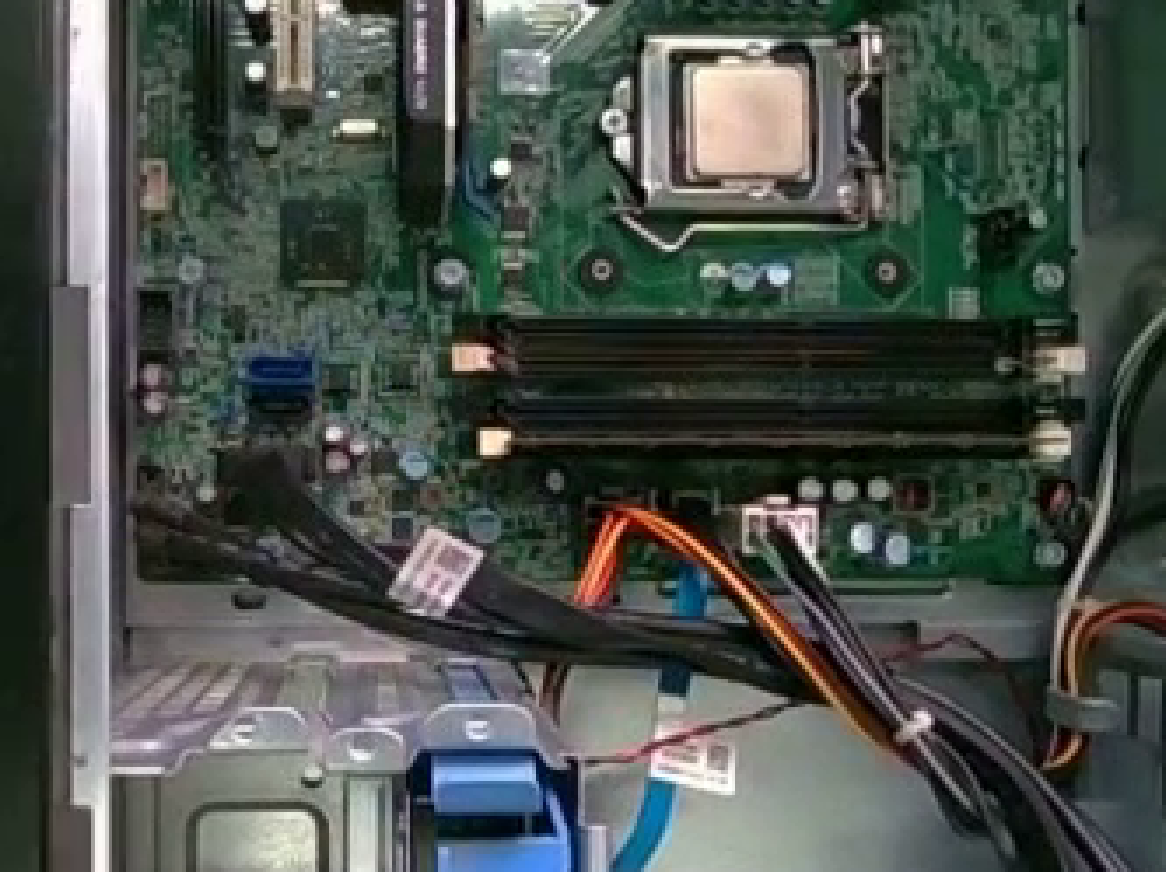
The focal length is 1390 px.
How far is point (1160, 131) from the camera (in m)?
0.337
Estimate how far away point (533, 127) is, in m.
0.356
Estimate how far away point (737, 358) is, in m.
0.349
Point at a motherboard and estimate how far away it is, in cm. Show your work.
Pixel: (604, 36)
Endpoints: (138, 113), (1066, 113)
Size in the image = 1066 - 138 = 928 px
True size ~ 24.1 cm
Distance from the camera = focal length * true size / size in the image = 1390 * 24.1 / 928 = 36.1 cm
